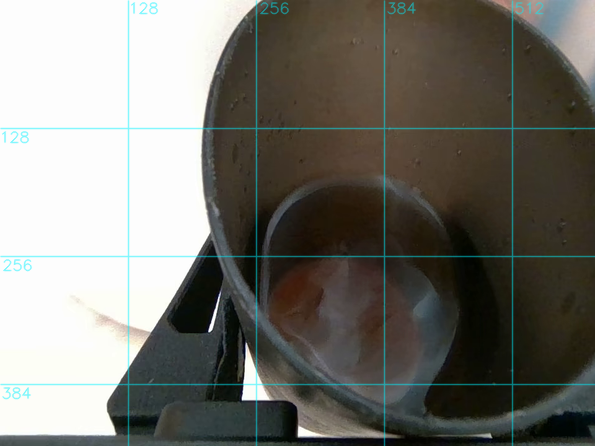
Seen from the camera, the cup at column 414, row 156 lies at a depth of 10.8cm.
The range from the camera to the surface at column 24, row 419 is 23.0cm.
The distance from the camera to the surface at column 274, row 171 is 10.6cm.
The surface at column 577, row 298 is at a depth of 6.6cm.
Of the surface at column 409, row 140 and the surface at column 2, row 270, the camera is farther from the surface at column 2, row 270.
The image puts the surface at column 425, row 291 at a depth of 11.7cm.
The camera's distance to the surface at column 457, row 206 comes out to 10.5cm.
